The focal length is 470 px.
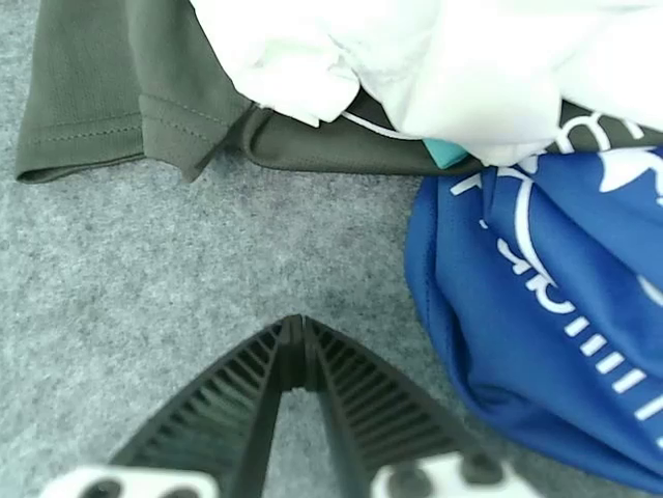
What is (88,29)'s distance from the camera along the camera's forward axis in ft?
0.572

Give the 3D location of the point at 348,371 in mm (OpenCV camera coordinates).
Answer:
(6, 29, 107)

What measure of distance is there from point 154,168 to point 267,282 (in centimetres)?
6.0

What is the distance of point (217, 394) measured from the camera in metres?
0.098

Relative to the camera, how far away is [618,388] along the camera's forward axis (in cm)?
12.2

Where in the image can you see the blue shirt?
[539,312]

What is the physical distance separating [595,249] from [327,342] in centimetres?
7.6

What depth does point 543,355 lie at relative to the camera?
5.08 inches

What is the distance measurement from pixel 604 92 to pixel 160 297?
14.7 centimetres

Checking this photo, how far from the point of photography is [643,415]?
119 millimetres

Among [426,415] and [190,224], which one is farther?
[190,224]

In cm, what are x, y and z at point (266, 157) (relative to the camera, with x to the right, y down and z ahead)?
(-1.8, -2.9, 15.3)

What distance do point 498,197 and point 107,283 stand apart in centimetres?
13.3

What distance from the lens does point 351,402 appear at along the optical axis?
0.097 meters

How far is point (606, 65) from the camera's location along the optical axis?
0.117 m

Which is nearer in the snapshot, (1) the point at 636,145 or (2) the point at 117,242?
(1) the point at 636,145

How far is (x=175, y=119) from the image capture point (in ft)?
0.497
